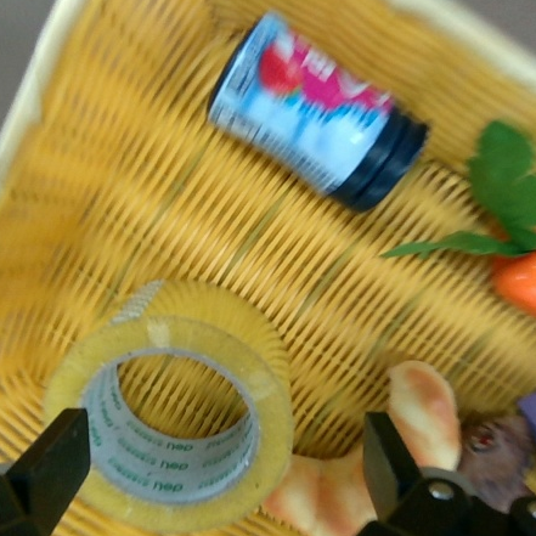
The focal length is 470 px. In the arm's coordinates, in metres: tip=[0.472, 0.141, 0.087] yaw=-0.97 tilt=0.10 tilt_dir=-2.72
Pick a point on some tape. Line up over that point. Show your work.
Tape: pixel (212, 345)
Where the gripper would land: (237, 372)
Offset right in the image ≈ -0.010 m
Offset up in the image ≈ 0.012 m
Image right, in the arm's axes = (cos(yaw), sin(yaw)) = (cos(-0.97), sin(-0.97)) = (0.565, -0.825)
Image up, in the arm's axes = (-sin(yaw), cos(yaw)) = (0.825, 0.565)
Move = offset right · image right + offset up · image up = -0.010 · (0.565, -0.825) + 0.012 · (0.825, 0.565) = (0.004, 0.015) m
New position = tip + move = (0.472, 0.141) + (0.004, 0.015) = (0.476, 0.156) m
Length of the move = √(0.004² + 0.015²) = 0.016 m
Lined up to begin with (within 0.02 m)? 0.016 < 0.02, so yes
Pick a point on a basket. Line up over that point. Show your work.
Basket: pixel (108, 191)
Where the gripper would land: (237, 372)
Offset right in the image ≈ -0.065 m
Offset up in the image ≈ 0.073 m
Image right, in the arm's axes = (cos(yaw), sin(yaw)) = (cos(-0.97), sin(-0.97)) = (0.565, -0.825)
Image up, in the arm's axes = (-sin(yaw), cos(yaw)) = (0.825, 0.565)
Move = offset right · image right + offset up · image up = -0.065 · (0.565, -0.825) + 0.073 · (0.825, 0.565) = (0.023, 0.095) m
New position = tip + move = (0.472, 0.141) + (0.023, 0.095) = (0.495, 0.236) m
Length of the move = √(0.023² + 0.095²) = 0.098 m
Lined up to begin with (within 0.02 m)? 0.098 ≥ 0.02, so no
